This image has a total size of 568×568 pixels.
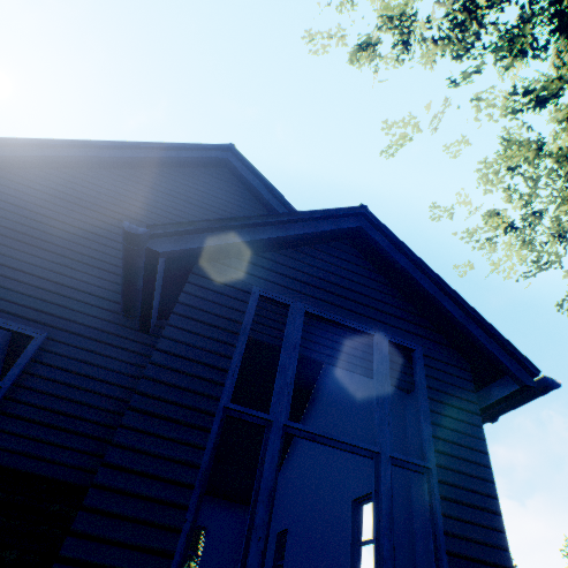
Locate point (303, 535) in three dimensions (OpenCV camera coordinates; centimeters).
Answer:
(52, 657, 926)

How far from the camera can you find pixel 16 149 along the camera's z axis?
237 inches

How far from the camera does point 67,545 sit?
2.59 meters

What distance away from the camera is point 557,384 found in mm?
4591

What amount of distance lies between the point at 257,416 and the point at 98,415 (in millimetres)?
1990

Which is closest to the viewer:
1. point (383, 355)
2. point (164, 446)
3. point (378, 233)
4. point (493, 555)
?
point (164, 446)

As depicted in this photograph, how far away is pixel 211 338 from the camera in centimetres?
412

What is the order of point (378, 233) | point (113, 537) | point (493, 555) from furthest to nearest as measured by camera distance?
point (378, 233), point (493, 555), point (113, 537)

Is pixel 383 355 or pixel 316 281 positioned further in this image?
pixel 316 281

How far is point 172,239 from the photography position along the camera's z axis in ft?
13.7

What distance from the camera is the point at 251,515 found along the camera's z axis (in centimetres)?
314

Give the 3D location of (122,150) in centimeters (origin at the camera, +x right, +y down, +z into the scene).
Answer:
(-294, -242, 691)

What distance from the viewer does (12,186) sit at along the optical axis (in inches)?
238

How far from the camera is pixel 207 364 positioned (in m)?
3.89

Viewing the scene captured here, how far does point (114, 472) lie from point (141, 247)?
221 cm

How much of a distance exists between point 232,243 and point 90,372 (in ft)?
7.84

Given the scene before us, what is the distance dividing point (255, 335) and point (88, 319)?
7.70 feet

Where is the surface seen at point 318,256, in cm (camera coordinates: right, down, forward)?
(54, -41, 568)

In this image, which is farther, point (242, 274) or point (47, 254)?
point (47, 254)

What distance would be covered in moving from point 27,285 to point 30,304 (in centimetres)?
34

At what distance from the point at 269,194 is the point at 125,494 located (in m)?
5.95

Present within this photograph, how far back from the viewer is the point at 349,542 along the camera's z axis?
713 cm
